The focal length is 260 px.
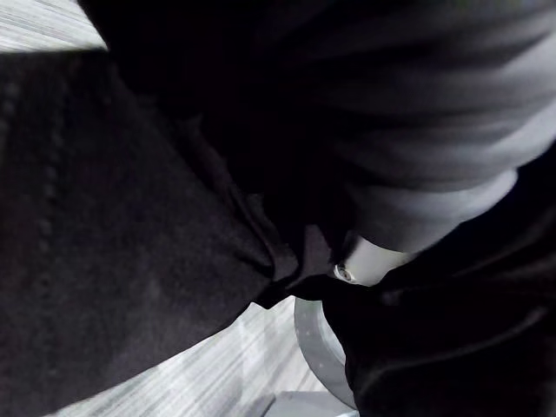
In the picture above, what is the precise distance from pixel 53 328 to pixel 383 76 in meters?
0.108

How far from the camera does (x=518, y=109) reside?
0.037 meters

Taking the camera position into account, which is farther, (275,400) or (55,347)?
(275,400)

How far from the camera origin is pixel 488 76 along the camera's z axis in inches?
1.68

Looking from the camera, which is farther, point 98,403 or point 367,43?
point 98,403

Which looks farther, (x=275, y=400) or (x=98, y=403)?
(x=275, y=400)

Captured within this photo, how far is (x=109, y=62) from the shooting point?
7.0cm

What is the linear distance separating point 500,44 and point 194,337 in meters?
0.100

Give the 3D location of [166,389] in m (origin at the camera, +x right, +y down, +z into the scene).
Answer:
(-0.277, 0.404, 0.614)

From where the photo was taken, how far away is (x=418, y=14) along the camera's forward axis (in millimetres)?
51

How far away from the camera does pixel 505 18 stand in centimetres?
4.4

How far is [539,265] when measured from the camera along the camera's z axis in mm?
85

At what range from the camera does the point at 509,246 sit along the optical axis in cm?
9.0

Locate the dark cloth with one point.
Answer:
(130, 242)

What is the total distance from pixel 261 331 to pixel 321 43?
37.62 inches

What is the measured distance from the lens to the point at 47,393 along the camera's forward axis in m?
0.069

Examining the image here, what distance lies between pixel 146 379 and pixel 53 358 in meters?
0.663

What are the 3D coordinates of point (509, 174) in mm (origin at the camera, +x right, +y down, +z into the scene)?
(46, -9, 54)
